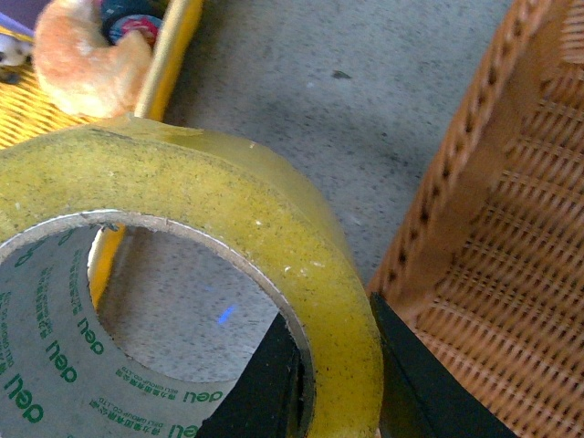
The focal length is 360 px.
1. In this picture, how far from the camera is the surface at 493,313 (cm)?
20.7 cm.
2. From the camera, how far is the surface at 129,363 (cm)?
12.5 cm.
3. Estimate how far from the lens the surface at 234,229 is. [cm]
6.7 cm.
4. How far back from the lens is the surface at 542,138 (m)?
0.202 m.
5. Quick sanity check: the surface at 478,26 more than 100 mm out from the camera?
Yep.
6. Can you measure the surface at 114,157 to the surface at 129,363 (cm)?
9.0 cm.
